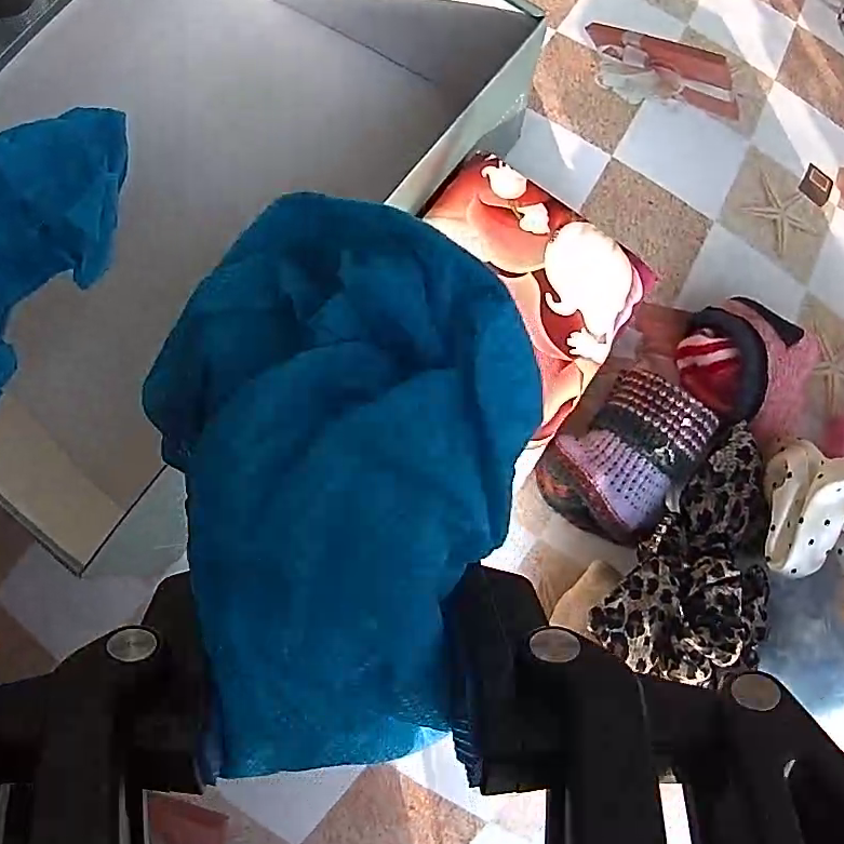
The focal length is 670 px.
Q1. For someone behind the camera facing the same way, is the dark spotted cloth @ column 687, row 616 on their right-hand side?
A1. yes

Q2. Rotate the picture 90 degrees anticlockwise: which edge, top or bottom, is the dark spotted cloth @ column 687, row 616 now closer to?
A2. top

